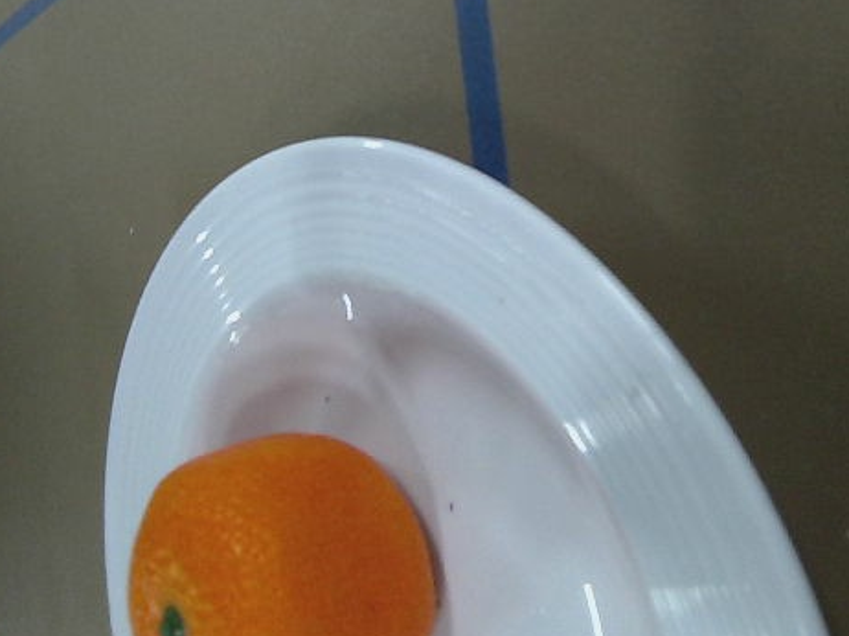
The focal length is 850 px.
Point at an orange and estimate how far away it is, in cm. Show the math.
Pixel: (278, 541)
Endpoints: (136, 540), (425, 540)
Apparent size = 425 - 136 = 289 px
Physical size ≈ 6.4 cm
Distance = focal length × physical size / apparent size = 850 × 6.4 / 289 = 18.8 cm
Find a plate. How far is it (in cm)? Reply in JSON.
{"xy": [361, 289], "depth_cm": 19.1}
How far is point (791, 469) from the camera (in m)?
0.151
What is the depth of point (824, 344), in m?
0.147
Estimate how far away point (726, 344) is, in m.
0.160
